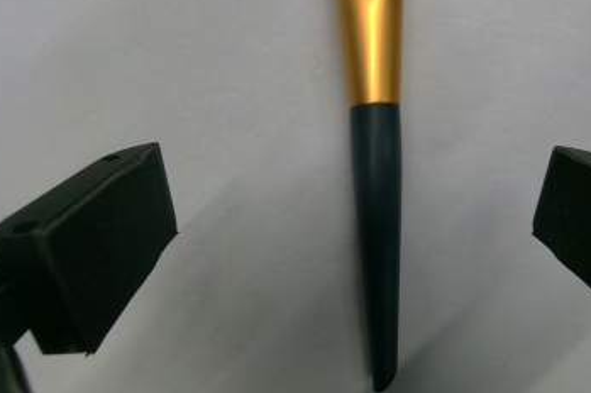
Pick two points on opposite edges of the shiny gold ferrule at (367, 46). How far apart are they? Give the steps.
Real size: about 1.8 cm
Opposite edges: (344, 46), (400, 46)
Size in pixels = 400 - 344 = 56 px
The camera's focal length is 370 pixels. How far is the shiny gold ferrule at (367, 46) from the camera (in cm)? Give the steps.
Distance from the camera = focal length * real size / size in pixels = 370 * 1.8 / 56 = 11.9 cm
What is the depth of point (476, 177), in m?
0.134
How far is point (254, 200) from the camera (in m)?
0.133
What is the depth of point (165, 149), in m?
0.131
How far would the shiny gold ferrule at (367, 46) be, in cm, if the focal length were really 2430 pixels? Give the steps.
Distance from the camera = focal length * real size / size in pixels = 2430 * 1.8 / 56 = 78.1 cm
